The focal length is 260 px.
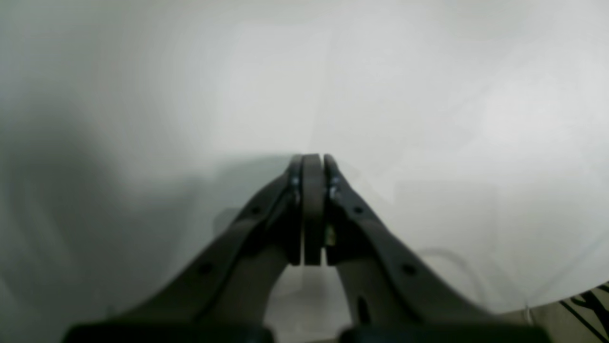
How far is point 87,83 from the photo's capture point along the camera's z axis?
128 millimetres

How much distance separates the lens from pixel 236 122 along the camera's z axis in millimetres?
124

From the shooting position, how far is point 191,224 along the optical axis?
0.138 meters

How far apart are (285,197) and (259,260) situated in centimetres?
2.3

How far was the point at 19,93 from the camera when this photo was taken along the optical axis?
0.441ft

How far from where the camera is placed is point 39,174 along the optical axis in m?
0.144

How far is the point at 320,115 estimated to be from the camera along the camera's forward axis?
11.9 cm

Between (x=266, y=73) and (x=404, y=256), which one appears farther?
(x=266, y=73)

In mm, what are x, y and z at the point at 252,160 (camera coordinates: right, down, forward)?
(-28, -7, 127)

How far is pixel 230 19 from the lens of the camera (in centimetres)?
11.5

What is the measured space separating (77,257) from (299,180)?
15.3cm

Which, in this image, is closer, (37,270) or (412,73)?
(412,73)

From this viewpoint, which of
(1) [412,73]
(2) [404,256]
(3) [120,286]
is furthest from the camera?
(3) [120,286]

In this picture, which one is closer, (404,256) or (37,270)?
(404,256)

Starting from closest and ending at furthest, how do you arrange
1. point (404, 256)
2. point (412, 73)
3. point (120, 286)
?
point (404, 256), point (412, 73), point (120, 286)

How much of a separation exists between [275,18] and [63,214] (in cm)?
16.1

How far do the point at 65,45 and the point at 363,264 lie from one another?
0.562ft

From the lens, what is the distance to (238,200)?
131mm

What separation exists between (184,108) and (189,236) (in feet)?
0.219

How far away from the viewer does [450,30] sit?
0.348 feet

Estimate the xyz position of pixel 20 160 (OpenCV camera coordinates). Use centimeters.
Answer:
(-16.4, -0.8, 14.3)

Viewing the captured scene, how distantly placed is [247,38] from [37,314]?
0.219 metres

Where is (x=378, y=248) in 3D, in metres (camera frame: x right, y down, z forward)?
(0.018, 0.020, 0.068)
